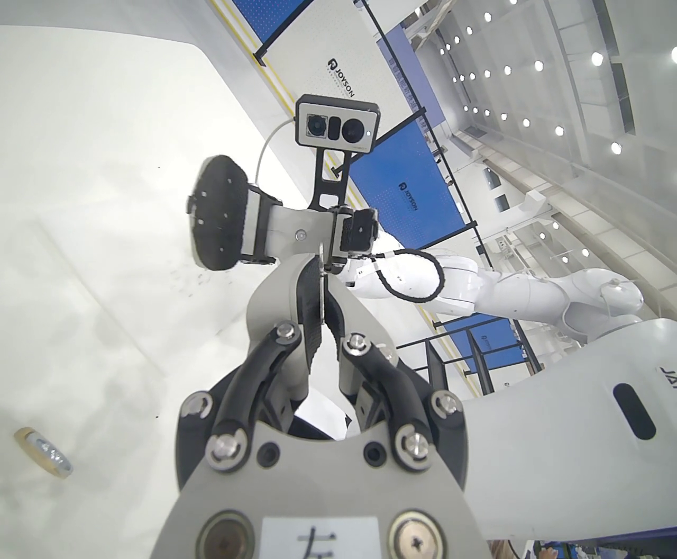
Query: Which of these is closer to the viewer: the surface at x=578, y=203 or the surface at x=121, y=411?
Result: surface at x=121, y=411
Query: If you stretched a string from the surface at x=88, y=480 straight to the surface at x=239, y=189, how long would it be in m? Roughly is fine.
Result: 0.3
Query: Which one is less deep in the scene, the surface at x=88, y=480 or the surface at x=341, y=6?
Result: surface at x=88, y=480
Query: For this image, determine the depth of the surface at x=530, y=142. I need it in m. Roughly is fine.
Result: 5.1
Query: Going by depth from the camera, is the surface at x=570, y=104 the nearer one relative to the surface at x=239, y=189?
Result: No
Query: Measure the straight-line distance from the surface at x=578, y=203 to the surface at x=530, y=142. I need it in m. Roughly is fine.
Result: 1.7
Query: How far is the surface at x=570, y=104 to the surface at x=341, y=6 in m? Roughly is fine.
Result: 4.3
